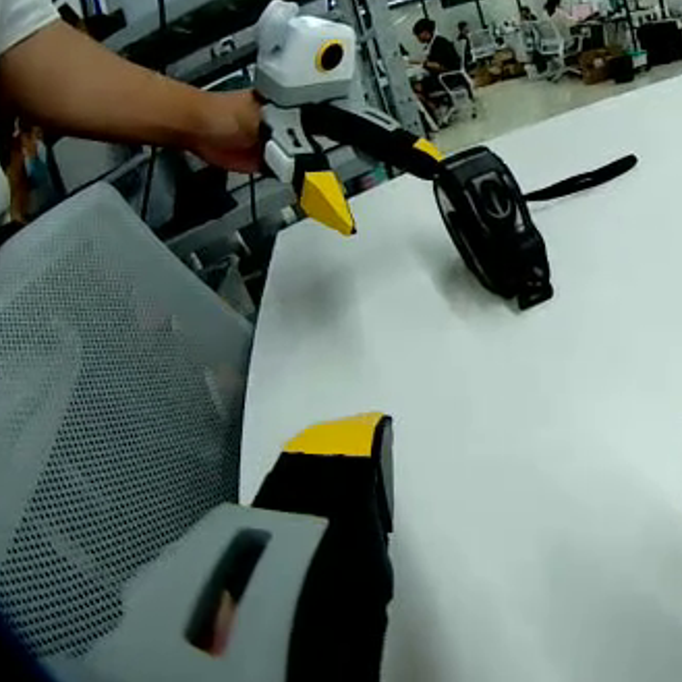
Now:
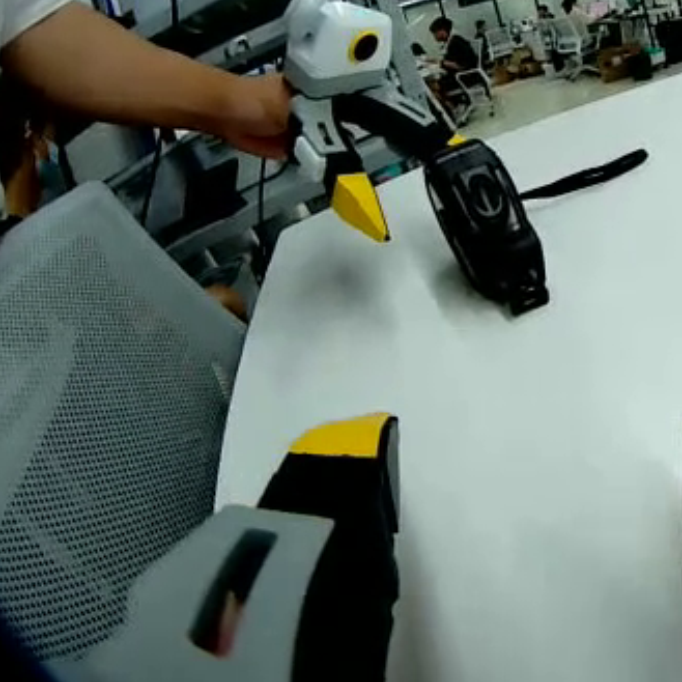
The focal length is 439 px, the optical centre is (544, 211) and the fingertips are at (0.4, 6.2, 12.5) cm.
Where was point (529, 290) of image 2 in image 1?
[536, 285]
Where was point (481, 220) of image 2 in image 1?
[492, 222]
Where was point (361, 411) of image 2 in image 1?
[355, 411]
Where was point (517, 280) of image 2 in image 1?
[523, 277]
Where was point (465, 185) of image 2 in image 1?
[477, 190]
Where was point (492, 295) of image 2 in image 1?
[500, 290]
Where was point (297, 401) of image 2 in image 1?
[308, 400]
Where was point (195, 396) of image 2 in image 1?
[206, 398]
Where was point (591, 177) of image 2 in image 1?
[584, 181]
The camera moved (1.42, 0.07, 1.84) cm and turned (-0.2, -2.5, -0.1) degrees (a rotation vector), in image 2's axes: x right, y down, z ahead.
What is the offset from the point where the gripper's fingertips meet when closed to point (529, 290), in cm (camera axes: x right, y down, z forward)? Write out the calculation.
Same point in image 1: (536, 285)
Lens distortion: small
Corrected for the turn = (536, 285) rotated by (0.2, 2.5, 0.1) degrees = (555, 283)
Disparity in x = 555 − 529 = 26 px
Pixels from centre = 555 − 544 = 11 px
Depth = (focal length × move right − pixels from centre × move ahead) / disparity = (439 × 1.42 − 11 × 1.84) / 26 = (623.38 − 20.24) / 26 = 603.14 / 26 = 23.2 cm
Right of the camera = (x − centre x) × depth / focal length = (529 − 544) × 23.2 / 439 = -0.8 cm
Down from the camera = (y − centre y) × depth / focal length = (290 − 211) × 23.2 / 439 = 4.2 cm
Offset = (right, down, depth) − fingertips = (-0.8, 4.2, 23.2) − (0.4, 6.2, 12.5) = (-1.2, -2.0, 10.7) cm
If I closed now, would that point be between the fingertips? no
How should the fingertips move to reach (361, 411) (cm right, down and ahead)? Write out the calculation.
Same point in image 1: (355, 411)
Lens distortion: too large to triangulate
Depth by eye ≈ 19.3 cm
Right of the camera ≈ -9.3 cm
Down from the camera ≈ 10.2 cm
Offset = (right, down, depth) − fingertips = (-9.3, 10.2, 19.3) − (0.4, 6.2, 12.5) = (-9.7, 4.0, 6.8) cm
If I closed now, would that point be between the fingertips? no
